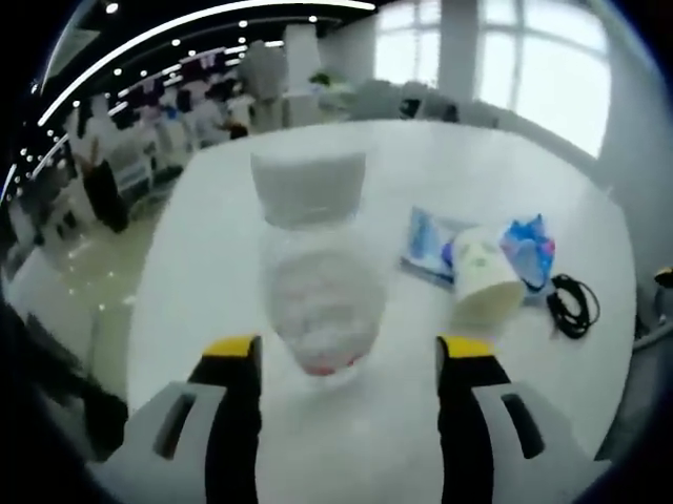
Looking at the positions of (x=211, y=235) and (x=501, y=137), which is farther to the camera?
(x=501, y=137)

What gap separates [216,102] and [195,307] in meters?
2.361

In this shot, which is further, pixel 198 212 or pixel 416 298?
pixel 198 212

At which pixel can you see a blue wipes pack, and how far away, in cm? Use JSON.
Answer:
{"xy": [530, 248], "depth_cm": 19.2}

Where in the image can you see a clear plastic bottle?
[319, 289]

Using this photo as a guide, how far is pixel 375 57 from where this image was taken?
3.152 metres

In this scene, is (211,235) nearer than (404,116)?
Yes

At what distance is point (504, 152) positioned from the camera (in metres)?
0.733

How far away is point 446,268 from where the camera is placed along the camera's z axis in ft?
0.793

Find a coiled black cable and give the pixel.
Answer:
[573,305]

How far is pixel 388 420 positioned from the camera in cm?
13.5

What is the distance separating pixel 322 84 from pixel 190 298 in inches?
140.35

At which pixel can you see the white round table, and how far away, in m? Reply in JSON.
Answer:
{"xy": [210, 231], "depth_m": 0.303}

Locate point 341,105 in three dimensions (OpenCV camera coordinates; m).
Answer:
(-0.046, -1.951, 2.633)

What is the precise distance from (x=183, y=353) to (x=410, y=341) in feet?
0.742

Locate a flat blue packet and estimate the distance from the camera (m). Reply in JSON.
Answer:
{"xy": [425, 244], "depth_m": 0.269}

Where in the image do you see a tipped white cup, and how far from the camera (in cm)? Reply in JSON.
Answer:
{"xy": [484, 275], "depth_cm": 16.1}

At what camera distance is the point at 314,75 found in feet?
8.634

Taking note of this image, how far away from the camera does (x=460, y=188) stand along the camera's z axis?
41.7 centimetres

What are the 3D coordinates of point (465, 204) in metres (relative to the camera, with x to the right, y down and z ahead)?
(0.226, -0.081, 0.370)

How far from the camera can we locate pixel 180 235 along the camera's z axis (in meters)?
0.297

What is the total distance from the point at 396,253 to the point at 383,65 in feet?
14.777

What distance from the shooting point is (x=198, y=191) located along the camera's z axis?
1.340 ft
